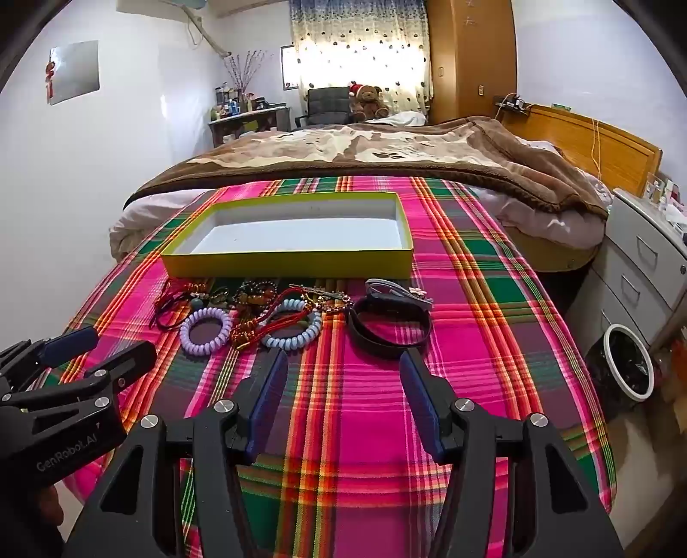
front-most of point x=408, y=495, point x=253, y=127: Point x=408, y=495.
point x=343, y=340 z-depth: 0.20 meters.
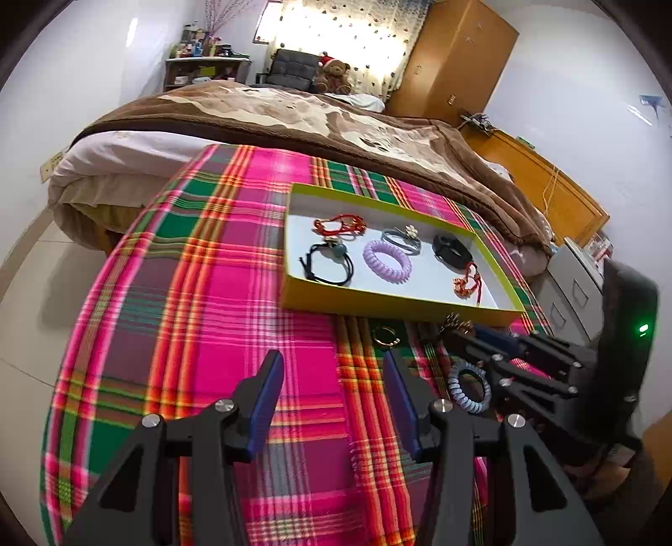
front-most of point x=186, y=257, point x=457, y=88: Point x=186, y=257.
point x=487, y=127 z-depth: 1.42 meters.
